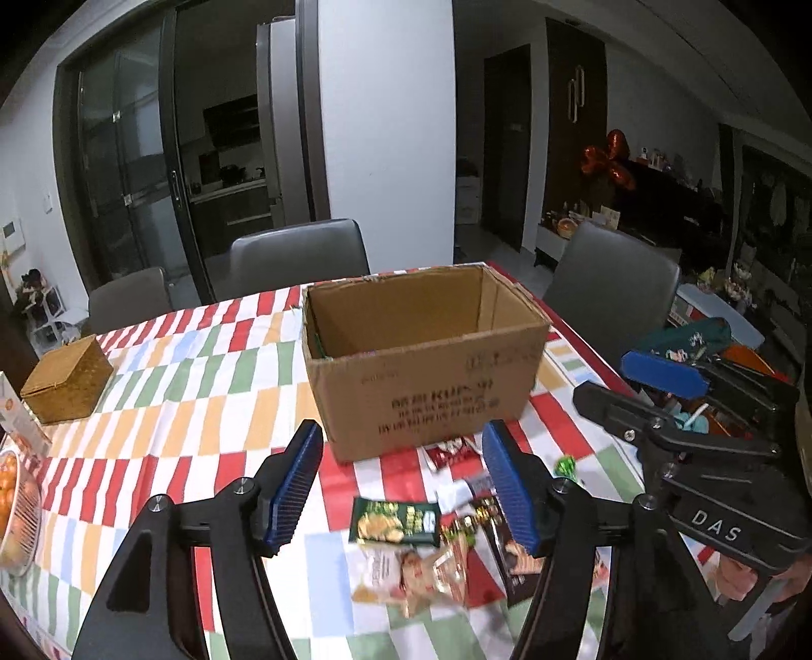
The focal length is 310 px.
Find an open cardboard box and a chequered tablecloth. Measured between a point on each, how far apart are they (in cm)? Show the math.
Open cardboard box: at (421, 386), depth: about 27.4 cm
Chequered tablecloth: at (193, 386), depth: about 42.4 cm
Offset across the image: about 35.9 cm
Depth offset = 42.4 - 27.4 = 15.0 cm
Total distance = sqrt(offset across the image^2 + depth offset^2) = sqrt(35.9^2 + 15.0^2) = 38.9 cm
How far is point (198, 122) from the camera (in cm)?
213.0
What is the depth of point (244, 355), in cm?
48.6
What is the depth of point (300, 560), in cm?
23.5
